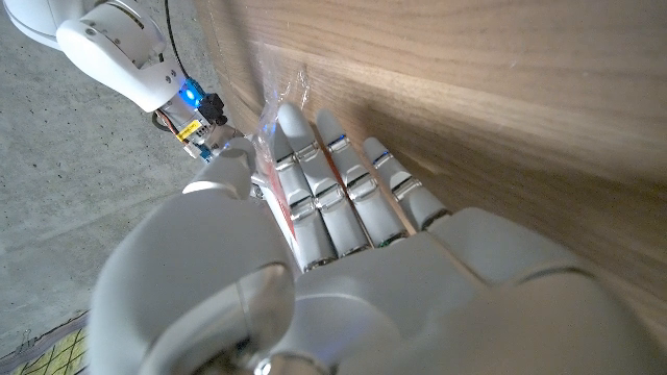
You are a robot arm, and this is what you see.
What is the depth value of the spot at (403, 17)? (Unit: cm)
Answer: 12.1 cm
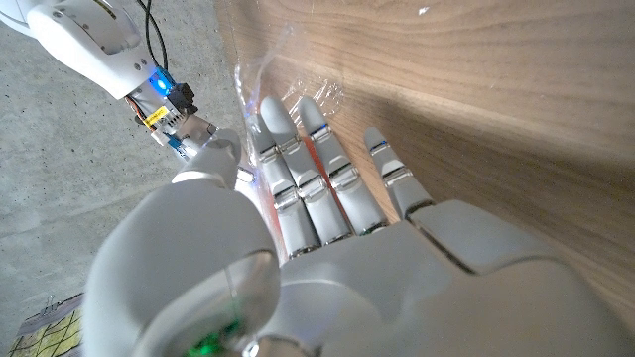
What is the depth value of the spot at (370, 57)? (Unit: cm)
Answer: 18.9 cm
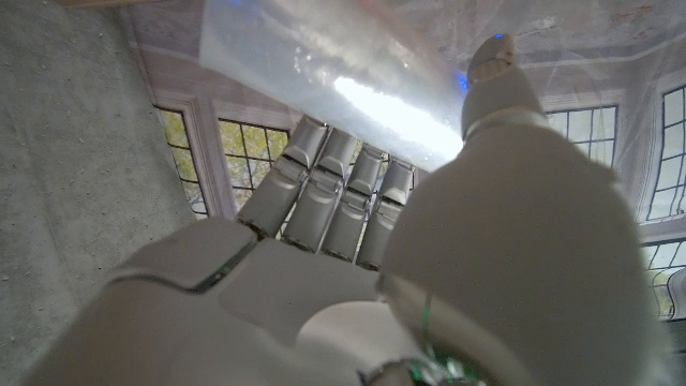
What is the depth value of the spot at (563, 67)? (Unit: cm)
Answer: 52.0 cm
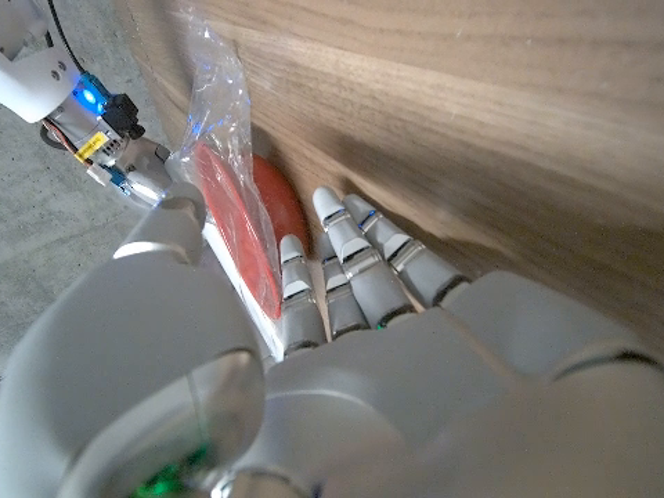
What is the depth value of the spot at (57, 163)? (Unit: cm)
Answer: 77.3 cm
